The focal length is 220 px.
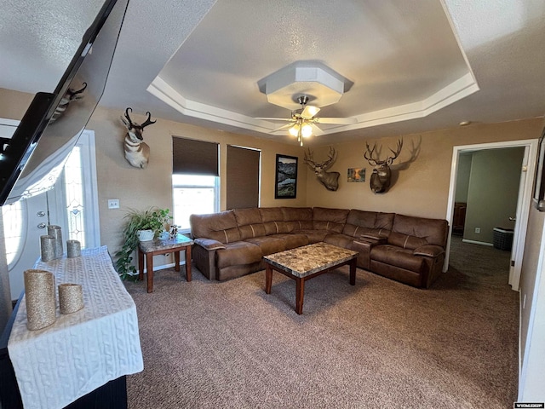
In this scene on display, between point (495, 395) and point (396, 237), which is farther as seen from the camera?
point (396, 237)

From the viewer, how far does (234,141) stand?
14.3ft

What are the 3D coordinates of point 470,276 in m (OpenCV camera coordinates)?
(3.25, 1.18, 3.61)

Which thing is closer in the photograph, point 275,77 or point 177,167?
point 275,77

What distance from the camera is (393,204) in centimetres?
435

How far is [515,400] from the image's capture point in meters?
1.51

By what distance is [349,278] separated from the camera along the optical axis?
332cm

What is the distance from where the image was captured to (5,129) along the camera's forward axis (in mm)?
2428

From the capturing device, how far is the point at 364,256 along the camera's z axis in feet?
12.2

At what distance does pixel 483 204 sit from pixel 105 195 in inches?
325

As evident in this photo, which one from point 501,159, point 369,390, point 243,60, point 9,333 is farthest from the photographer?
point 501,159

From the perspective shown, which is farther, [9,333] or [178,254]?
[178,254]

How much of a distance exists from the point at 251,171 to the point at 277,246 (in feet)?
5.79

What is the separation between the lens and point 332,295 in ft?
9.53

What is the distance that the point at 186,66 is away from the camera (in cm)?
225

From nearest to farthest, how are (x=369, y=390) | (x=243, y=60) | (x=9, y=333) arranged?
1. (x=9, y=333)
2. (x=369, y=390)
3. (x=243, y=60)

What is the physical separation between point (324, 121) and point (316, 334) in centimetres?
233

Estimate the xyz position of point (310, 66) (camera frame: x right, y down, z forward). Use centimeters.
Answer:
(37, -136, 216)

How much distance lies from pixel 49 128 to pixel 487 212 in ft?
26.2

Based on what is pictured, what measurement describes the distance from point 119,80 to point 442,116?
3.94 meters

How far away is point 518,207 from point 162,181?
5.42 metres

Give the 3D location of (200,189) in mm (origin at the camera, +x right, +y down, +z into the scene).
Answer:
(-1337, -277, 4086)

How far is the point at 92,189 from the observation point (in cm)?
299
